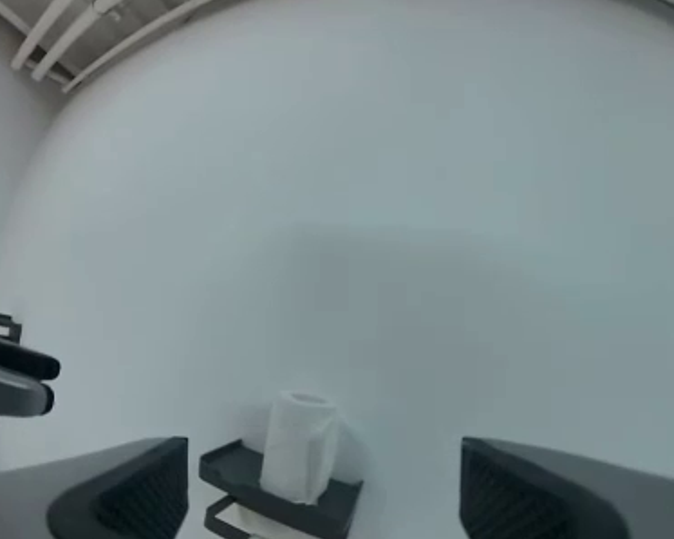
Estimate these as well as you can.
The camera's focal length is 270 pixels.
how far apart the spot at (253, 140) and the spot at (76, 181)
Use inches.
29.7 inches

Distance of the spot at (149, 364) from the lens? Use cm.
37.7 centimeters

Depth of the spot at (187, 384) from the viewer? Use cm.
34.8 centimeters

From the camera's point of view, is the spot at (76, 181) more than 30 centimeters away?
yes

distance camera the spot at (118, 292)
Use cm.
45.1 centimeters

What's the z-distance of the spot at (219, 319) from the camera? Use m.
0.369 meters

